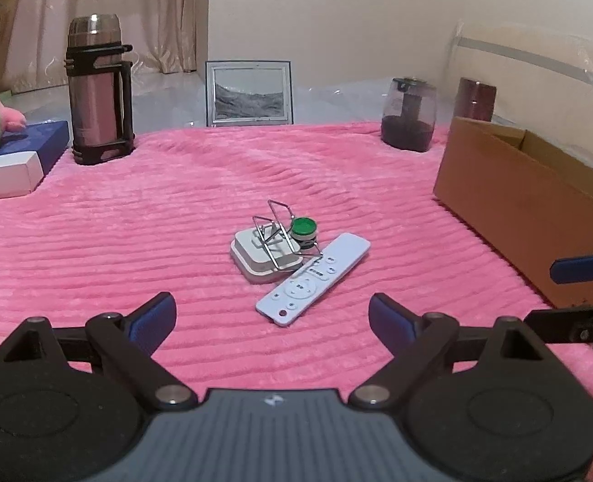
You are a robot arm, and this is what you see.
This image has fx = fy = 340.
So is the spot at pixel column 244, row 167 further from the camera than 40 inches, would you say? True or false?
False
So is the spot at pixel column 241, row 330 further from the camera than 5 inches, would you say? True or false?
True
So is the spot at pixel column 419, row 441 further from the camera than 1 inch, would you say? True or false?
True
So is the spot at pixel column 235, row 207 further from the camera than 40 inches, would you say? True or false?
False
